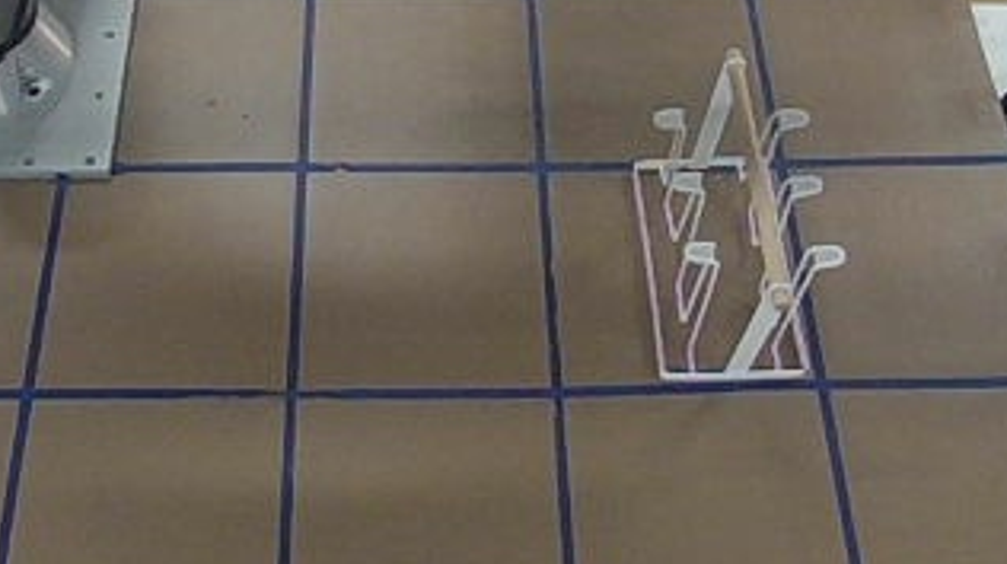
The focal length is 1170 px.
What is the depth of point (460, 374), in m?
1.070
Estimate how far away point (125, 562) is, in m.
0.988
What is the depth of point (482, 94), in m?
1.226
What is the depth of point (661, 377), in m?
1.065
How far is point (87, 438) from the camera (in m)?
1.040
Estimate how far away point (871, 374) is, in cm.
106.2
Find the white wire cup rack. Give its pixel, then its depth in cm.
(718, 221), 114.7 cm
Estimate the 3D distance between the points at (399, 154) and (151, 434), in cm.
36.9
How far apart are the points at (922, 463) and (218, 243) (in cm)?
67.4
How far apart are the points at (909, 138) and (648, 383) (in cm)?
39.3
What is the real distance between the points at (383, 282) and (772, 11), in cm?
53.1
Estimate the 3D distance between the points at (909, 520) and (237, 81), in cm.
76.7
